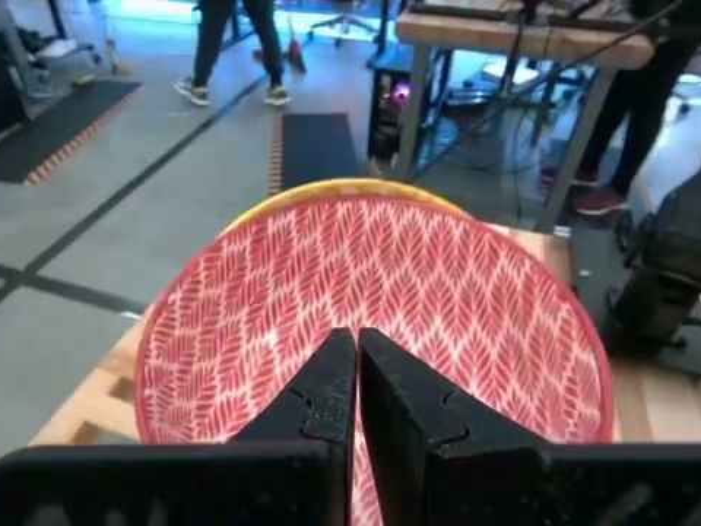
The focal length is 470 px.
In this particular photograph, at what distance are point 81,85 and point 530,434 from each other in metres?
3.93

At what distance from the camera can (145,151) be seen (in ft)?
8.13

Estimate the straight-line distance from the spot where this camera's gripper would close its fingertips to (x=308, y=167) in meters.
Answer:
2.31

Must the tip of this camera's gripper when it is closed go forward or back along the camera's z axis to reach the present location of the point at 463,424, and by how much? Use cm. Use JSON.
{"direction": "back", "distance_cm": 4.6}

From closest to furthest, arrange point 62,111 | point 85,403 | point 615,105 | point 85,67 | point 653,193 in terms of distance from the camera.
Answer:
point 85,403 < point 615,105 < point 653,193 < point 62,111 < point 85,67

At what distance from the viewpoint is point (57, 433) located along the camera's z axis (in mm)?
205

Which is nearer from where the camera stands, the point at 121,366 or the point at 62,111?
the point at 121,366

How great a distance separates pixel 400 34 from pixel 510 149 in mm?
1270

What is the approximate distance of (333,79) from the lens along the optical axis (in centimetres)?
336.0

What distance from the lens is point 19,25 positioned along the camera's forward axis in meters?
3.00

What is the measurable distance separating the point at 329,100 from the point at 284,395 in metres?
3.19

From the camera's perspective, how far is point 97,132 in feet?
8.73

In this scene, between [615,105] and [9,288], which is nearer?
[9,288]

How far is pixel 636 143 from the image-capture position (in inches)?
83.35

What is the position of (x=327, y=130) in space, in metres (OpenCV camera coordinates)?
(-0.135, -0.753, 2.700)

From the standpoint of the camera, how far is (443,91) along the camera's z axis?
2.62 metres

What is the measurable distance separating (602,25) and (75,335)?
195.0 centimetres

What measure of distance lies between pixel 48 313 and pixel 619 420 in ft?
5.57

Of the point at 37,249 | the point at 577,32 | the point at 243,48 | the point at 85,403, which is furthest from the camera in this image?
the point at 243,48

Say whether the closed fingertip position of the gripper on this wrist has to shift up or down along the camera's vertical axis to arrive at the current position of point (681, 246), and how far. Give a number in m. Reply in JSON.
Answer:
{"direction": "up", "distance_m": 0.034}

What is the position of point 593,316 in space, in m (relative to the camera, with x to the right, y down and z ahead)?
(0.252, 0.056, 0.511)

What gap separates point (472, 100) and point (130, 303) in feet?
6.83

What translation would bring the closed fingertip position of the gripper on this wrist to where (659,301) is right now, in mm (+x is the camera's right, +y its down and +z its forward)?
(283, 16, 348)

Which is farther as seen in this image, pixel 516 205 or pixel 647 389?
pixel 516 205

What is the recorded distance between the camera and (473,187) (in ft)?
7.68

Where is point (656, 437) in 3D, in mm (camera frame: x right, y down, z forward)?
(263, 151, 426)

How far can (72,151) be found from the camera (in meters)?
2.46
